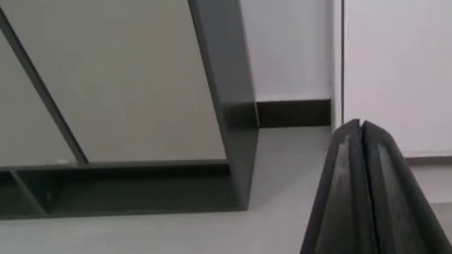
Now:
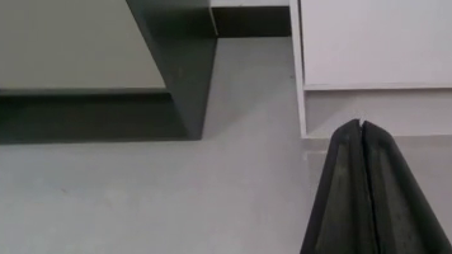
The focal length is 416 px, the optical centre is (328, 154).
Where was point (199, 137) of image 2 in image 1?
[246, 208]
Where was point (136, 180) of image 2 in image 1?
[190, 246]
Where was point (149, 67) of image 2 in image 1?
[214, 139]
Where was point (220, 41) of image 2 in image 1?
[261, 131]
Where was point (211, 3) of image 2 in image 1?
[256, 98]
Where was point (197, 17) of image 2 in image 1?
[244, 109]
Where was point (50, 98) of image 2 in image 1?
[117, 177]
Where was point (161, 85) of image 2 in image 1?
[223, 156]
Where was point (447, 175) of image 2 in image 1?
out of view
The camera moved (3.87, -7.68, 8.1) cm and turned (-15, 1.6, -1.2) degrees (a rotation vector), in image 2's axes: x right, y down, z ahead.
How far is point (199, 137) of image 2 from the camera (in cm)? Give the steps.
In image 1: (246, 208)
Lens distortion: small
Corrected for the turn = (246, 208) rotated by (15, -1.6, 1.2) degrees = (234, 97)
Disparity in y = 97 - 137 = -40 px
Pixels from centre = 97 - 154 = -57 px
Depth = (focal length × move down - pixels from centre × move ahead) / disparity = (416 × (-7.68) - (-57) × 8.1) / (-40) = (-3194.88 - (-461.7)) / (-40) = -2733.18 / (-40) = 68.3 cm
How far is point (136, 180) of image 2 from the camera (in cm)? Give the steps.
In image 1: (190, 246)
Lens distortion: small
Corrected for the turn = (190, 246) rotated by (15, -1.6, 1.2) degrees = (179, 133)
Disparity in y = 133 - 180 = -47 px
Pixels from centre = 133 - 154 = -21 px
Depth = (focal length × move down - pixels from centre × move ahead) / disparity = (416 × (-7.68) - (-21) × 8.1) / (-47) = (-3194.88 - (-170.1)) / (-47) = -3024.78 / (-47) = 64.4 cm
